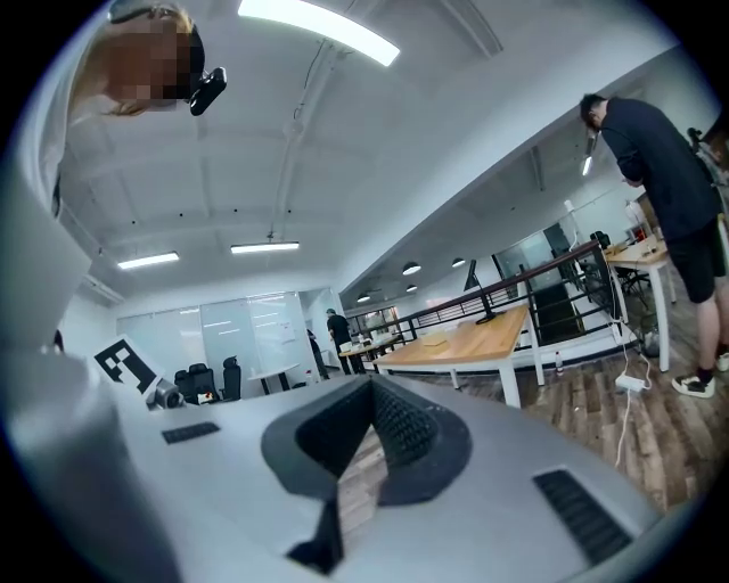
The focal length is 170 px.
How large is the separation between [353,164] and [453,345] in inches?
123.30

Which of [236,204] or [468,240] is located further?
[468,240]

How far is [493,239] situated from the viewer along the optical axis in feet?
16.162

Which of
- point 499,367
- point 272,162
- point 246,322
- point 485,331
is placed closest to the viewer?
point 499,367

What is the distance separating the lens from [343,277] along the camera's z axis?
164.19 inches

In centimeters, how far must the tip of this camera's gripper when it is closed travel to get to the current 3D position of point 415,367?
101.3

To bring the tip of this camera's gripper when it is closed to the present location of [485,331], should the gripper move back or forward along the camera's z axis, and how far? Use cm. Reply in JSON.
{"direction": "forward", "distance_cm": 80.0}

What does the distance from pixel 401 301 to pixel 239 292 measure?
5.351 metres

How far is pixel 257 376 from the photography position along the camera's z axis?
2470 mm

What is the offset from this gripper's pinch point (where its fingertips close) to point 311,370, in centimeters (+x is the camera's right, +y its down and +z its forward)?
(-123.4, 165.5, 326.5)

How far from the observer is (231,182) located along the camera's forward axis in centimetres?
203.7

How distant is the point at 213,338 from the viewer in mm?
2631

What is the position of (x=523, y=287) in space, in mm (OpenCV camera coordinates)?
(4431, -95, 3982)

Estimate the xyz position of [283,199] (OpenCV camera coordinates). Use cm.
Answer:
(-161.5, -169.9, 278.8)

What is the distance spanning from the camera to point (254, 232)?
318.5 centimetres

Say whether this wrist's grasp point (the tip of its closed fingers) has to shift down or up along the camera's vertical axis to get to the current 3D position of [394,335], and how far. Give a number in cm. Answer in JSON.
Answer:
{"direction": "down", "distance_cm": 64.8}

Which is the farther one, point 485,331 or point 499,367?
point 485,331

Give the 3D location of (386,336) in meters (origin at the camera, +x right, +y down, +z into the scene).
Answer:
(0.260, 0.698, 2.561)

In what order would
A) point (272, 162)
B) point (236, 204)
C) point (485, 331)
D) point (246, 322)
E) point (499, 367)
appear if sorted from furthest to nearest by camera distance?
point (246, 322) → point (236, 204) → point (272, 162) → point (485, 331) → point (499, 367)

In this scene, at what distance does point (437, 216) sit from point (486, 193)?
3.106m

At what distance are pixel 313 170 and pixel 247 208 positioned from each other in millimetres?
1424

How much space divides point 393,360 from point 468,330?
0.582 metres

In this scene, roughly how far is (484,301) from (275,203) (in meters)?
3.686

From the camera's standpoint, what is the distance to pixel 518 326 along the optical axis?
2.371ft

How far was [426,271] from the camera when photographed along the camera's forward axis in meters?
6.462

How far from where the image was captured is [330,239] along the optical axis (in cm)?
422.8

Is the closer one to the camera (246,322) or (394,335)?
(394,335)
